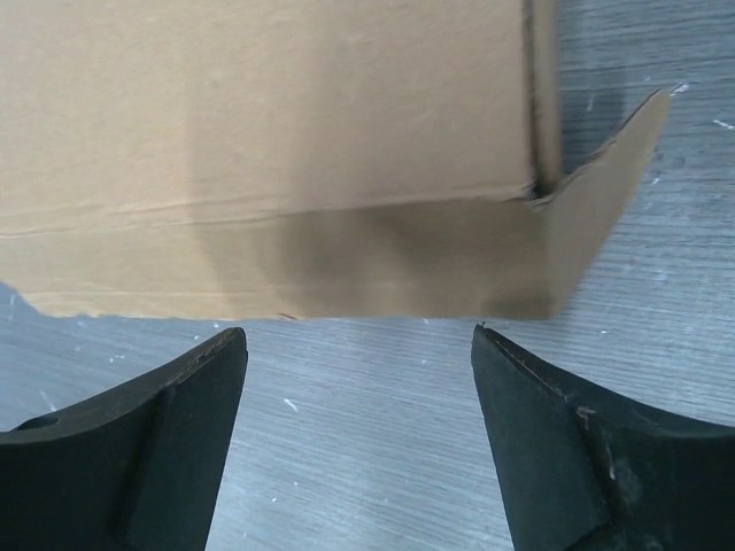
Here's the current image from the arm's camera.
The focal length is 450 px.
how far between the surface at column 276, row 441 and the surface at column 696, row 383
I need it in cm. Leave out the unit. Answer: 20.2
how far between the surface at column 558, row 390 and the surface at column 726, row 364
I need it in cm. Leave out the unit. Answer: 11.2
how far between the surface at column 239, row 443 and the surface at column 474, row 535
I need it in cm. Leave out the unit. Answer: 14.1
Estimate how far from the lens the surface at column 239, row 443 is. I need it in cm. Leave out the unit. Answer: 26.9
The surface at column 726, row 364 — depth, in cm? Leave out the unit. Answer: 15.6
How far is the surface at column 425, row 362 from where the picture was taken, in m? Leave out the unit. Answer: 0.205
